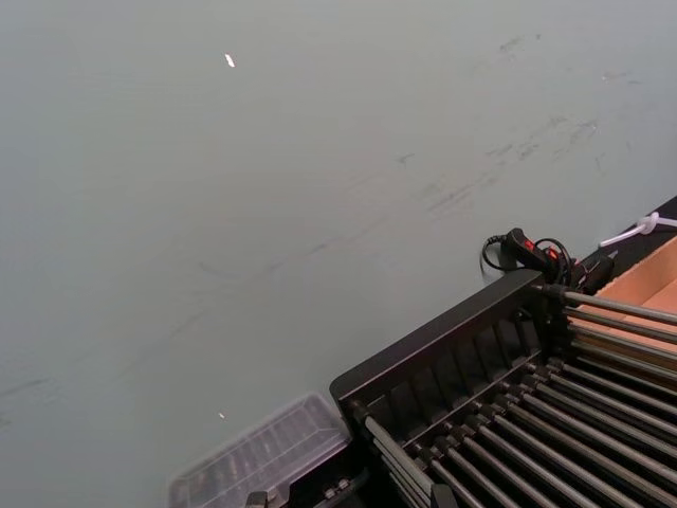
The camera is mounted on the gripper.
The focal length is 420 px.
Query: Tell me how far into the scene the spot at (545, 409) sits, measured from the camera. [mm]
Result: 364 mm
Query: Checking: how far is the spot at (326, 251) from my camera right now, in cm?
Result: 42.5 cm
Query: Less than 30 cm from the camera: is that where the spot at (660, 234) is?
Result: no
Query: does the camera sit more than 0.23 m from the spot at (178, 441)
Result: yes
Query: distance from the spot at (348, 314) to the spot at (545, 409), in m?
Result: 0.205 m
